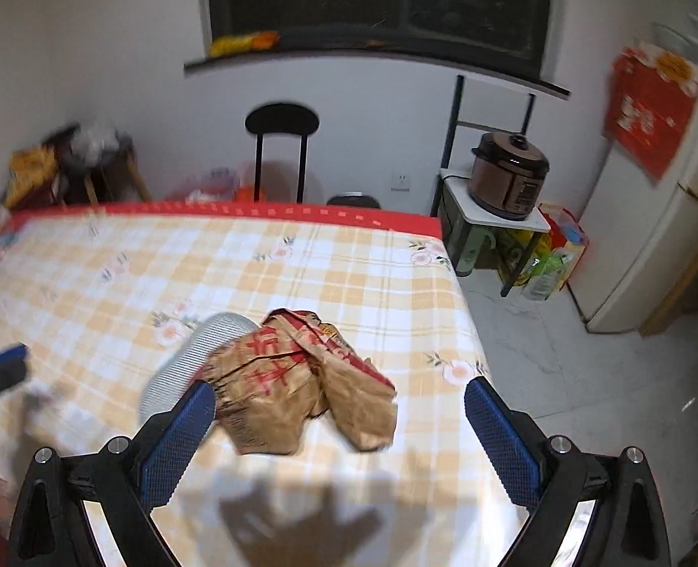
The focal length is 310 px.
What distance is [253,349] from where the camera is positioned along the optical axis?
22.4cm

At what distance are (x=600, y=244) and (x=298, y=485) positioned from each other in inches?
61.01

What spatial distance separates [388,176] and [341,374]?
1.223 metres

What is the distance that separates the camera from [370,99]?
1.040 m

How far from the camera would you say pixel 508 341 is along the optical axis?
1160 mm

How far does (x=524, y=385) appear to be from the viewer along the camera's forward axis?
102.4 centimetres

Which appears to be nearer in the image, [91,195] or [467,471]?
[467,471]

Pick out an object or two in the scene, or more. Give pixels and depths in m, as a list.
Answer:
- crumpled brown paper wrapper (298, 384): 0.228 m

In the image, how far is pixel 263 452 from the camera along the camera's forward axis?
0.235 meters

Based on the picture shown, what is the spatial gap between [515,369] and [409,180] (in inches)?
36.29

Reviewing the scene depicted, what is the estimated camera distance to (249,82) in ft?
3.130

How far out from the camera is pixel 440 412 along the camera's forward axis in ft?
0.814

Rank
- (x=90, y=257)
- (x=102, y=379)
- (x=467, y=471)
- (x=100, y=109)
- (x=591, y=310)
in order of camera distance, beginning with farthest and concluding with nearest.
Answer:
(x=591, y=310) > (x=100, y=109) > (x=90, y=257) > (x=102, y=379) > (x=467, y=471)

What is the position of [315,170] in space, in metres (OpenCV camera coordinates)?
(-0.141, -0.490, 1.273)

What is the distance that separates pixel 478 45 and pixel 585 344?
4.649 ft

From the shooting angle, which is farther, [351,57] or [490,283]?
[490,283]

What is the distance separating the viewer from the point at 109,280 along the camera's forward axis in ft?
1.200

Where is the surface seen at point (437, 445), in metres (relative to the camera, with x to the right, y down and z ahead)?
(0.075, 0.135, 0.228)
